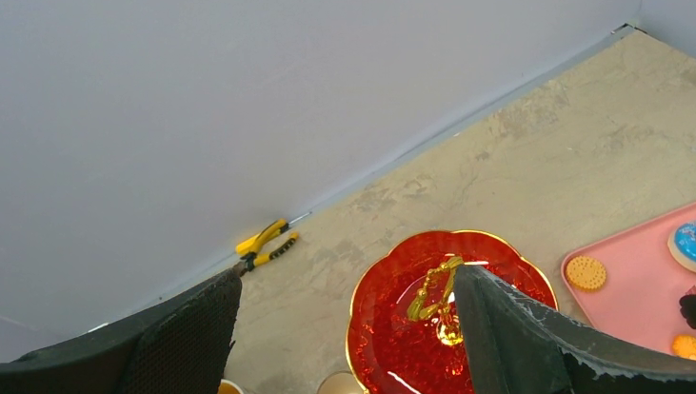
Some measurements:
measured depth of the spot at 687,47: 0.695 metres
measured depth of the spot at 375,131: 0.688 metres
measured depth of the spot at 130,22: 0.452 metres
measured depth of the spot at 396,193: 0.682 metres
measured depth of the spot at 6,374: 0.058 metres
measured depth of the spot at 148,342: 0.089 metres
